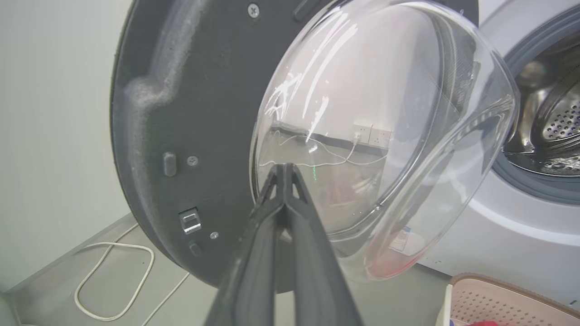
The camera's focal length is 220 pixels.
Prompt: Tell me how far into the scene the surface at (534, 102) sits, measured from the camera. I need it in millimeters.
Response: 361 mm, roughly.

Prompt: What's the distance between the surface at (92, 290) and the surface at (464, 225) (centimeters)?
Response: About 102.1 cm.

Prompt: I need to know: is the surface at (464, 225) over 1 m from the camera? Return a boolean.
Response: False

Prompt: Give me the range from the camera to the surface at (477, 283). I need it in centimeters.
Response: Around 43.4 cm.

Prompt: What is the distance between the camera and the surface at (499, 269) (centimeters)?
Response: Around 47.9 cm.

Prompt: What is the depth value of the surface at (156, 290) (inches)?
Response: It's 24.1 in away.

